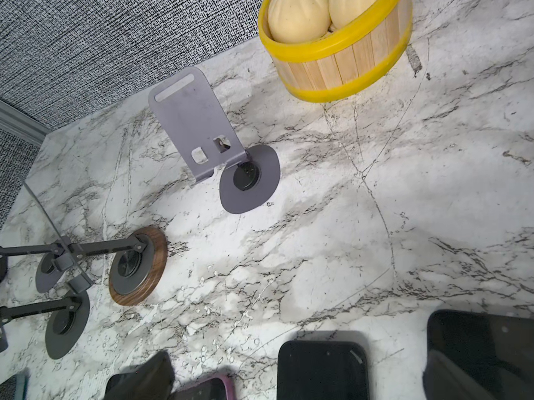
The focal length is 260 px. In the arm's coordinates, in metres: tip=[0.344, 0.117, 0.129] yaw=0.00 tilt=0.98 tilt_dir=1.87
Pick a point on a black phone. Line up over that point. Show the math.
Black phone: at (498, 387)
Spot straight below the gripper: (361, 364)
Gap right in the image ≈ 0.080 m
Gap up in the image ≈ -0.010 m
Image right, in the arm's axes = (cos(yaw), sin(yaw)) = (cos(0.00), sin(0.00)) = (1.000, 0.000)
Image up, in the arm's axes = (-sin(yaw), cos(yaw)) = (0.000, 1.000)
Move = gap right × image right + gap up × image up = 0.080 × (1.000, 0.000) + (-0.010) × (0.000, 1.000) = (0.080, -0.010) m
Goal = tip + move = (0.344, 0.117) + (0.080, -0.010) = (0.424, 0.107) m
Length of the move = √(0.080² + (-0.010)²) = 0.081 m
Lined up before moving (within 0.02 m)? 0.081 ≥ 0.02, so no
